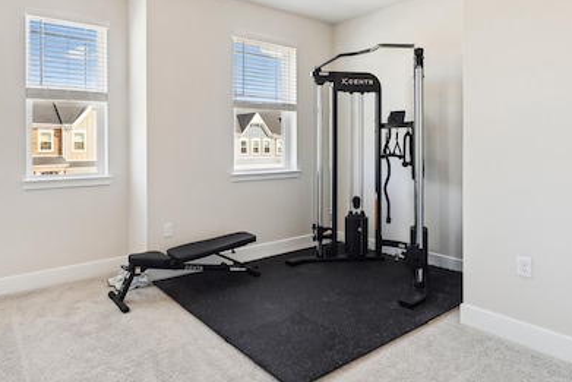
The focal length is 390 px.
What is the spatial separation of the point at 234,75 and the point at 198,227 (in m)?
1.60

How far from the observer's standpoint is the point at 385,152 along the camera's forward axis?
4017 mm

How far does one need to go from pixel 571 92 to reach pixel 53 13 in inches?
150

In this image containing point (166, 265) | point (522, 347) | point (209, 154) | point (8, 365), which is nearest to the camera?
point (8, 365)

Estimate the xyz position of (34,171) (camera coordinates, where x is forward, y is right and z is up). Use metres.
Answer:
(3.21, -2.17, 0.17)

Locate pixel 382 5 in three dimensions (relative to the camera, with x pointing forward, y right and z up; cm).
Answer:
(412, 102, 200)

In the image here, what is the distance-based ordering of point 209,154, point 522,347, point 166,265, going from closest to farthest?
point 522,347 < point 166,265 < point 209,154

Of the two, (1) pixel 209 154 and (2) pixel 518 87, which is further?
(1) pixel 209 154

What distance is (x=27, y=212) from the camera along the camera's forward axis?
125 inches

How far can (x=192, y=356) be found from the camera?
7.70ft

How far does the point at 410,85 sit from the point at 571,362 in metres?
2.64

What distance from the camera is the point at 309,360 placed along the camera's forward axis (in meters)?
2.31

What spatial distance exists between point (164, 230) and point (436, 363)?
234 centimetres

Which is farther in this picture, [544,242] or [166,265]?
[166,265]

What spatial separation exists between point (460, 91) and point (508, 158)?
1407 mm

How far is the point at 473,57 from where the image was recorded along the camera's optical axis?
8.60ft

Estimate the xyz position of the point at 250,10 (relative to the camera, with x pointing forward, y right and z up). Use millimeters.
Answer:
(3965, -379, 1918)

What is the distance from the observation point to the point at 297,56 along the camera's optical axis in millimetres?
4469

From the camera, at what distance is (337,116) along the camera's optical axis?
175 inches

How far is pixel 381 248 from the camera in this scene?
4235 millimetres

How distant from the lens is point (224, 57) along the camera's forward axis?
3.82 meters

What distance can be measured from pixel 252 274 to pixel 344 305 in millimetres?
976

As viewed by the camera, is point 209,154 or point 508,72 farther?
point 209,154
